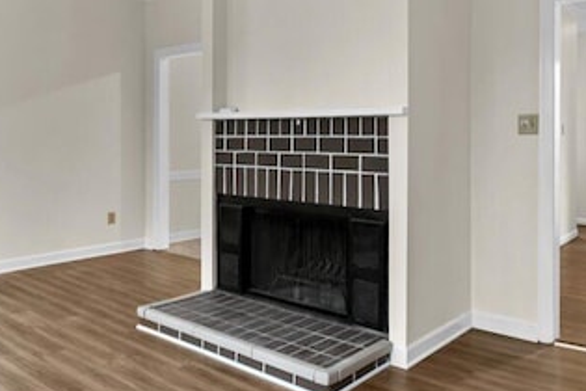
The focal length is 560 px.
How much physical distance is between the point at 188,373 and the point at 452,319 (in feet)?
5.15

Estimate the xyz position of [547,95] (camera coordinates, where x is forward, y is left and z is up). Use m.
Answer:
(3.25, -1.50, 0.59)

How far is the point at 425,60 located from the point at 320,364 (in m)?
1.68

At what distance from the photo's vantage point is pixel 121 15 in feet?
18.7

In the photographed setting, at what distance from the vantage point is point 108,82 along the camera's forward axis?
5.67m

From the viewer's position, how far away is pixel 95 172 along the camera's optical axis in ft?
18.6

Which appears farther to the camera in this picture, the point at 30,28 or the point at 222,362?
the point at 30,28

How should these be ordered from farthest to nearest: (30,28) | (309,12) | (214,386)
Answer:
(30,28) > (309,12) > (214,386)

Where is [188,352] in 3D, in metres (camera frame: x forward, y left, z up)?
(3.28, 0.58, -0.86)

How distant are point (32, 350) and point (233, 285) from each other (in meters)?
1.26

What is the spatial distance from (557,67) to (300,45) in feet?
5.13

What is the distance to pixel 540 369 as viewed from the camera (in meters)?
3.02

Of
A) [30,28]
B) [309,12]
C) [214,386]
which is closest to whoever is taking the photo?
[214,386]

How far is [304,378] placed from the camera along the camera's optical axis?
279cm

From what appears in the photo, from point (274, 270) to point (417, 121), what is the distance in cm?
143

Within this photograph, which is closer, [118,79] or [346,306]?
[346,306]

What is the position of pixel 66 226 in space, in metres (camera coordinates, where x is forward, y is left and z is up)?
(5.47, 2.16, -0.27)

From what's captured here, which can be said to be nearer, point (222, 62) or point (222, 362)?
point (222, 362)

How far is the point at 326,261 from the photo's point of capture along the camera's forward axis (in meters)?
3.55

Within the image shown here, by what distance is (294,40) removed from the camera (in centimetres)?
358

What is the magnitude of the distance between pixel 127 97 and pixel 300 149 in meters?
3.02

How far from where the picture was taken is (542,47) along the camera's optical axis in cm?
323

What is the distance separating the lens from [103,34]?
219 inches
